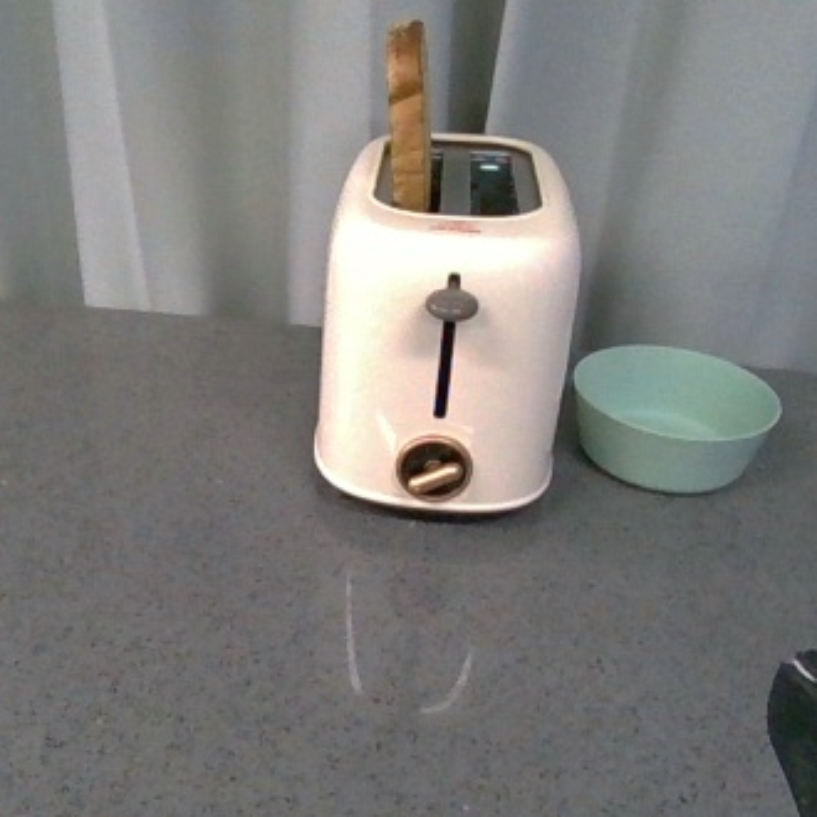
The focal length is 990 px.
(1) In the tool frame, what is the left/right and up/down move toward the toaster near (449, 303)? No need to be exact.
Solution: 7 centimeters to the right, 9 centimeters down
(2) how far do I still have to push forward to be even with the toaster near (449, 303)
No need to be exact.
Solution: 35 centimeters
